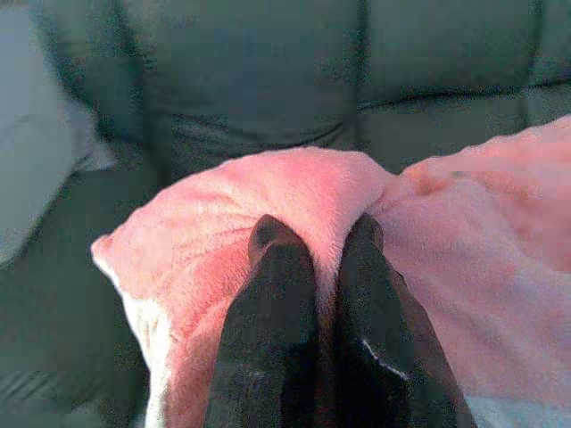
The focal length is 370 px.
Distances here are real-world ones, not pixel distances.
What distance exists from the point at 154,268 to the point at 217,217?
0.099 feet

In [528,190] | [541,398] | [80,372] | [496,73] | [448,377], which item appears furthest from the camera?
[496,73]

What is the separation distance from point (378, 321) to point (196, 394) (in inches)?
1.58

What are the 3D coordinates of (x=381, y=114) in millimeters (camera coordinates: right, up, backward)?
(242, 262, -951)

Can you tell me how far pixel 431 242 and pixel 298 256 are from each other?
5.4 centimetres

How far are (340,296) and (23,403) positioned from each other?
21.27 inches

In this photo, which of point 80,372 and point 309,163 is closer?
point 309,163

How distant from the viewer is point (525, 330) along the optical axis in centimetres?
9.2

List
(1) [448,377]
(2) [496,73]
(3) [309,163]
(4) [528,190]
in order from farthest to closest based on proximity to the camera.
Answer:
1. (2) [496,73]
2. (4) [528,190]
3. (3) [309,163]
4. (1) [448,377]

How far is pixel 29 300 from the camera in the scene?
41.7cm

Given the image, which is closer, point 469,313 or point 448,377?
point 448,377

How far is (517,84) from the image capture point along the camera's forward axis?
1012mm

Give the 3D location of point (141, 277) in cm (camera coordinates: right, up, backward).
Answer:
(-5.4, -2.3, -13.0)

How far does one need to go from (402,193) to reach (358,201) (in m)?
0.031

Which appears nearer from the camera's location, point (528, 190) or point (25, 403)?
point (528, 190)

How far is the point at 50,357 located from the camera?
386 mm

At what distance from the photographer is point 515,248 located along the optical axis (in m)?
0.111

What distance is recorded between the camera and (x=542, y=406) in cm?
8.0

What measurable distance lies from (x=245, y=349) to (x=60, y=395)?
0.465m

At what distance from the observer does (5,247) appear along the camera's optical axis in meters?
0.442

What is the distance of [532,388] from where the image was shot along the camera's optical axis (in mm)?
83

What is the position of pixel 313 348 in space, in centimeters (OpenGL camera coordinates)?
(0.4, -2.2, -6.0)

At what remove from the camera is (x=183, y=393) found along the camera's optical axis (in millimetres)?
72
